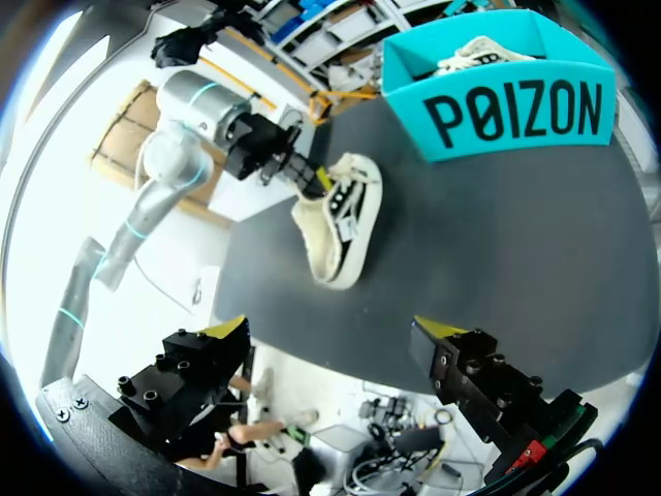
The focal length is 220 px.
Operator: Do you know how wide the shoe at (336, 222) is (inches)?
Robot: I'd say 5.3 inches.
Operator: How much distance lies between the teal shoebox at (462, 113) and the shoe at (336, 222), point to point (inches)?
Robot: I get 9.7 inches.
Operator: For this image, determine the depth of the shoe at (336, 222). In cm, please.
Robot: Roughly 32.1 centimetres.
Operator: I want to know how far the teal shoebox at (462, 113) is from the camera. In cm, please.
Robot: 21.6 centimetres.
